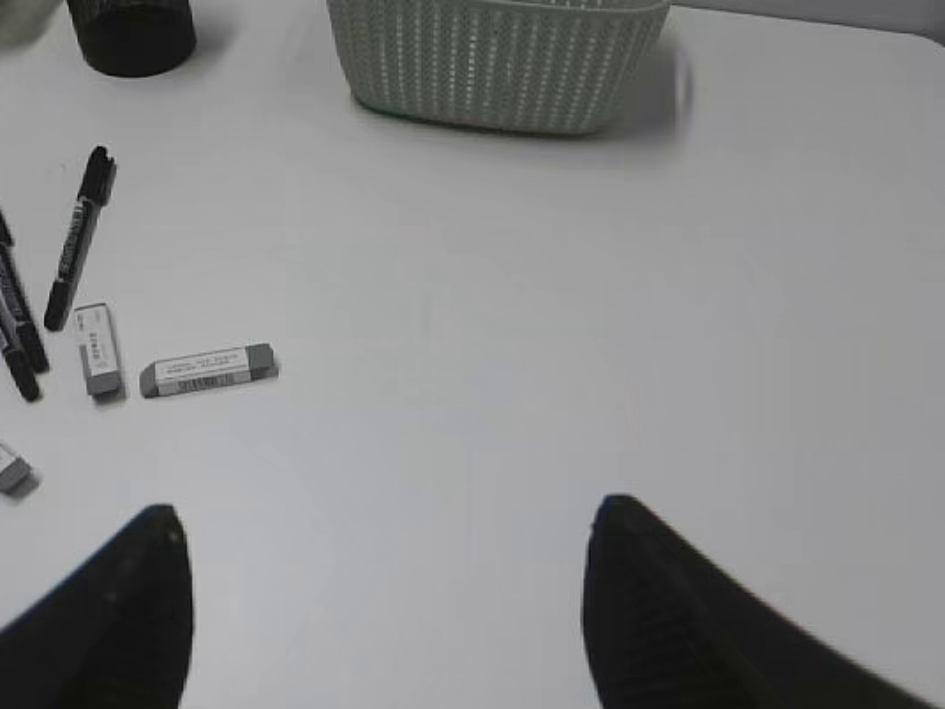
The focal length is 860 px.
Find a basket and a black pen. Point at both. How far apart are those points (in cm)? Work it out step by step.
Basket: pixel (517, 66), depth ≈ 49.5 cm
Black pen: pixel (94, 186), depth ≈ 48.5 cm
Difference in the image plane ≈ 24.8 cm
Depth difference = 49.5 - 48.5 = 1.0 cm
Total distance = √(difference in the image plane² + depth difference²) = √(24.8² + 1.0²) = 24.8 cm
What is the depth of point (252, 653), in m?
0.337
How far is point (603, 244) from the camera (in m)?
0.479
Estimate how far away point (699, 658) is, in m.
0.085
